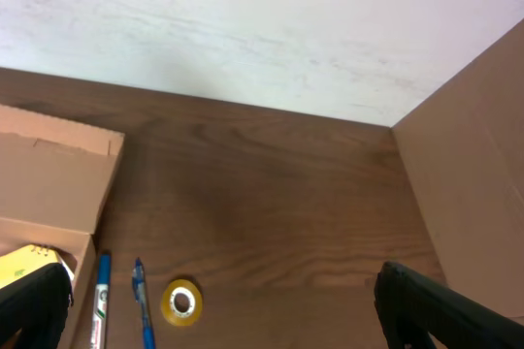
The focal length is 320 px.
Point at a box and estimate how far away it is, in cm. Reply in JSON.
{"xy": [15, 166], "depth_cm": 38.0}
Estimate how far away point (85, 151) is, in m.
0.42
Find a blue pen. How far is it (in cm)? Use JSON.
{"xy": [138, 271], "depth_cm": 43.0}
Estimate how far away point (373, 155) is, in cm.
66.8
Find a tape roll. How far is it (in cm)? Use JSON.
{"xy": [179, 318], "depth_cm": 40.8}
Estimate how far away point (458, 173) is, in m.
0.56
